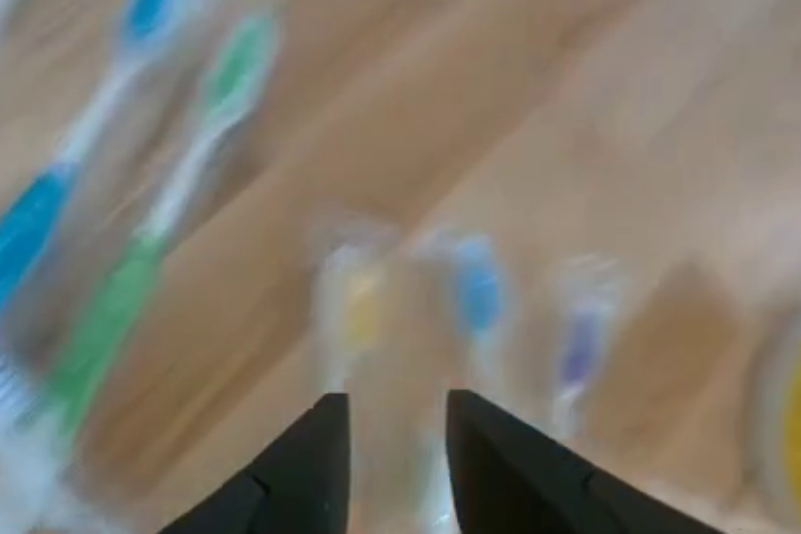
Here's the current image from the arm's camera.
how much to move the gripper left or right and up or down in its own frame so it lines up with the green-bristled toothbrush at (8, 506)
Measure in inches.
3.7 in to the left and 1.7 in down.
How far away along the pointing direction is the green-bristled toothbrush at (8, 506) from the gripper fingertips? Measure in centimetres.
2.7 cm.
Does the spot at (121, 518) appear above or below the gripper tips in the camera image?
Below.
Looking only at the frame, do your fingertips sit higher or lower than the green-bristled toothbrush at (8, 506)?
Higher.
